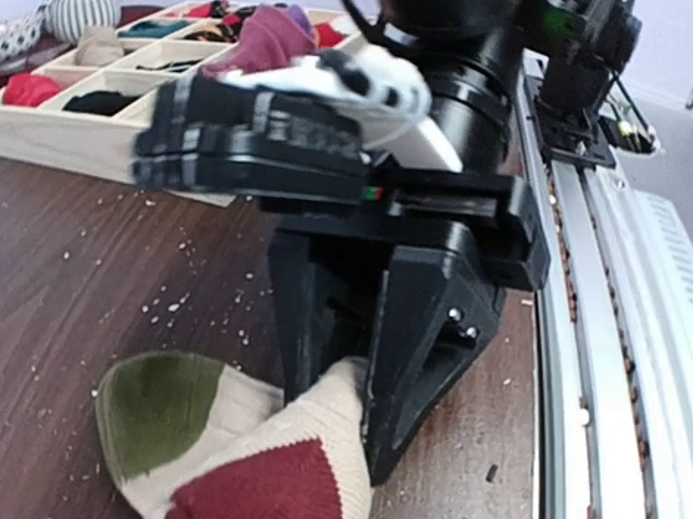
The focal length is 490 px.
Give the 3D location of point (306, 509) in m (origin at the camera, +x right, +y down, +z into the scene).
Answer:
(-0.010, 0.063, 0.113)

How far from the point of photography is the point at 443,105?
0.169 meters

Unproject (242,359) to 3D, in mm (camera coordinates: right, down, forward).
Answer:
(-48, 46, 222)

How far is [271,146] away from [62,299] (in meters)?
0.211

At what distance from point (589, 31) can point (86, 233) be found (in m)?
0.304

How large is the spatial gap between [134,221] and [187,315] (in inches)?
3.74

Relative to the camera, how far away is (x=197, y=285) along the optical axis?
256 millimetres

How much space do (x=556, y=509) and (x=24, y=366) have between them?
0.256 m

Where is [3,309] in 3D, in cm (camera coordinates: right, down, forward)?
(-19.5, 2.3, 23.5)

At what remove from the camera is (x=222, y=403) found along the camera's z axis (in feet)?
0.613

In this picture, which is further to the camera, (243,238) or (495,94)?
(243,238)

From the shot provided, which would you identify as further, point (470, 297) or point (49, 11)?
point (49, 11)

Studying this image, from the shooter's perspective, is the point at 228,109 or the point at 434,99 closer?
the point at 228,109

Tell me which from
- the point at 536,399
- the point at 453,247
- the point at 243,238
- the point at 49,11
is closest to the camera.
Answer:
the point at 453,247

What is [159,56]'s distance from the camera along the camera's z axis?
1.415 feet

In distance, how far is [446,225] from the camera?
0.140 metres

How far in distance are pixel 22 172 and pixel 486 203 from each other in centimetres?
36.9

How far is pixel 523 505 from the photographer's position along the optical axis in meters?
0.173

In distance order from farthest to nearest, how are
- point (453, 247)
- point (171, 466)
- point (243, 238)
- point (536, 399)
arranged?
point (243, 238) → point (536, 399) → point (171, 466) → point (453, 247)

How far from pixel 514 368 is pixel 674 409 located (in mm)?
90

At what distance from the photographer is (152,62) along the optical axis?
0.425 meters

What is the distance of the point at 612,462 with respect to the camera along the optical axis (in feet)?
0.607

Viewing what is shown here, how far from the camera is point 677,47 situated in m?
0.539
